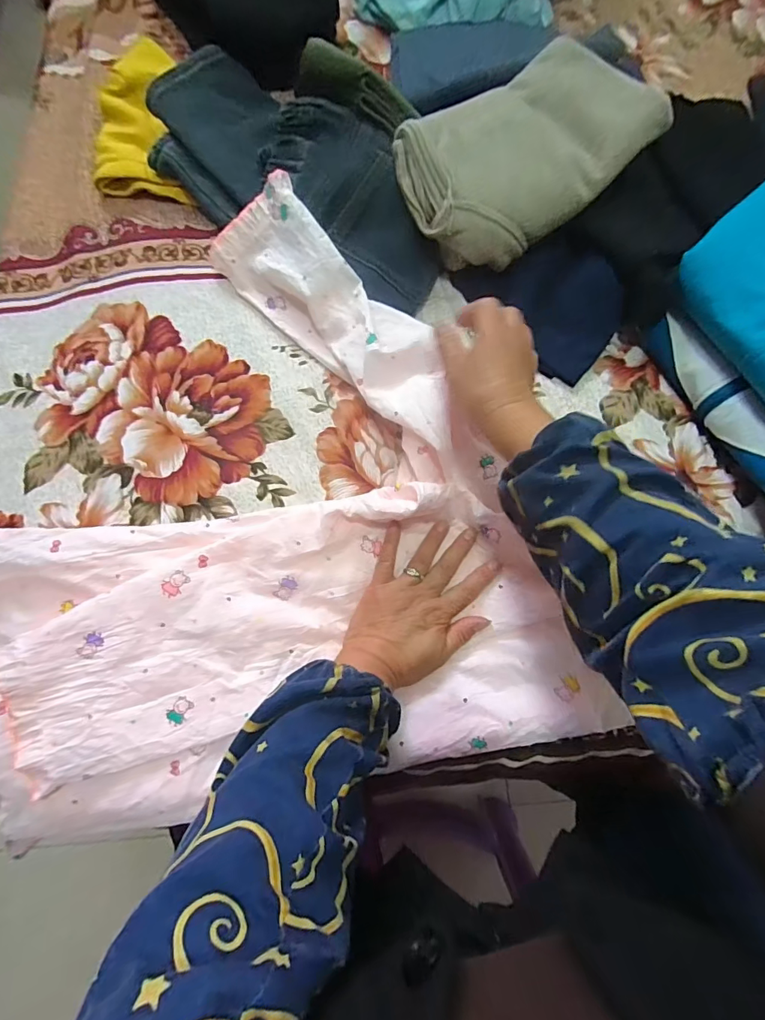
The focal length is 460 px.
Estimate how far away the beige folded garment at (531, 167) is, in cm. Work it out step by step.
Edge pixels: (441, 256), (665, 92)
Real size ≈ 30.0 cm
Apparent size = sqrt((665 - 441)^2 + (256 - 92)^2) = 278 px
Depth = focal length * real size / apparent size = 460 * 30.0 / 278 = 49.6 cm
